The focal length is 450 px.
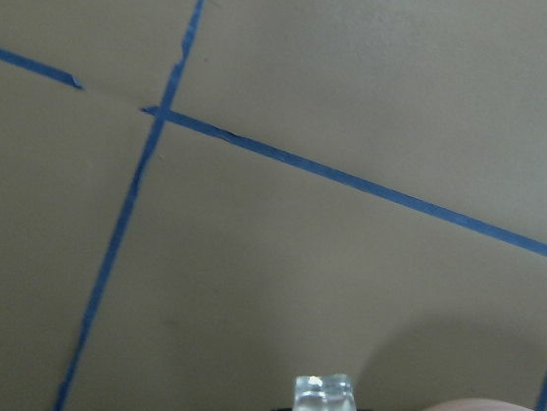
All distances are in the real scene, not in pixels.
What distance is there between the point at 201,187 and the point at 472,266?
0.829ft

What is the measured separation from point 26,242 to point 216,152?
18.6 centimetres

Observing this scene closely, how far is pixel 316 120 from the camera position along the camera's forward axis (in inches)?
15.89

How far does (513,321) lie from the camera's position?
0.40m

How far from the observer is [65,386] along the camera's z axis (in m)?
0.41

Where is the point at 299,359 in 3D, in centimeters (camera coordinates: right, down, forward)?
(2.3, 13.7, 40.7)

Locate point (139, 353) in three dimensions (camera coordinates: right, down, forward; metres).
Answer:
(-0.119, 0.131, 0.409)

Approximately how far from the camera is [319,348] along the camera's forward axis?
0.41m

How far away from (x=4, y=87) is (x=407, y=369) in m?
0.44

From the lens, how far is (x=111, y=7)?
15.93 inches

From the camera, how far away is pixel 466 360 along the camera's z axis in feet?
1.33

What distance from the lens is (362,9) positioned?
15.81 inches

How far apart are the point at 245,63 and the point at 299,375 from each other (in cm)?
28.2

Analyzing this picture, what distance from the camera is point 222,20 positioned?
15.88 inches

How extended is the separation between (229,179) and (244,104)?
0.07 m

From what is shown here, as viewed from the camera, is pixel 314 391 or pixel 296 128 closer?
pixel 314 391

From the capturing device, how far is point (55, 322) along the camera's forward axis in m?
0.41

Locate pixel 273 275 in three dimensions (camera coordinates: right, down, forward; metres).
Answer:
(0.001, 0.062, 0.406)

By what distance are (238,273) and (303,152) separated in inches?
4.81

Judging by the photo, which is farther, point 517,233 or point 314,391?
point 517,233
